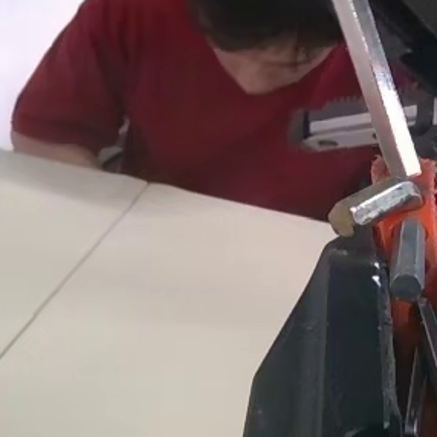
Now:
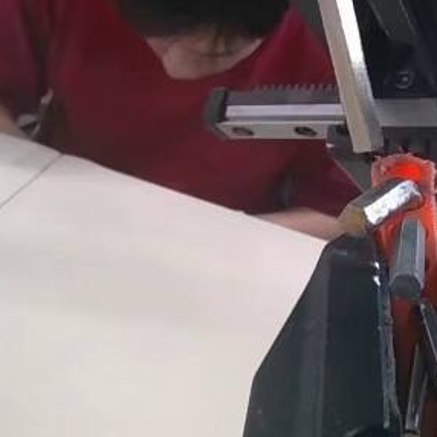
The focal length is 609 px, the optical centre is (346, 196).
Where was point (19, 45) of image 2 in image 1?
[96, 83]
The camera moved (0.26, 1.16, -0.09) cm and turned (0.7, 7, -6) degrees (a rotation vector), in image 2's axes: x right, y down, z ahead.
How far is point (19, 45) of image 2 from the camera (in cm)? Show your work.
Match in image 1: (96, 83)
Lens distortion: small
With the camera's turn undone = (96, 83) rotated by (-0.7, -7, 6) degrees = (19, 53)
Parallax in y = 53 - 45 = 8 px, too small to triangulate
Depth ~ 70.3 cm
